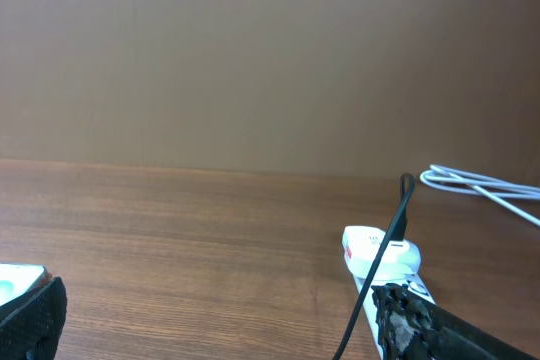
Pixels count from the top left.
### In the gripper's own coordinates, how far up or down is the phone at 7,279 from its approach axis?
The gripper should go 17.4 cm down.

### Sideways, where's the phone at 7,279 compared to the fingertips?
Maybe 23.6 cm left.

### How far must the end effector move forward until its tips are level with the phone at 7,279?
19.9 cm.

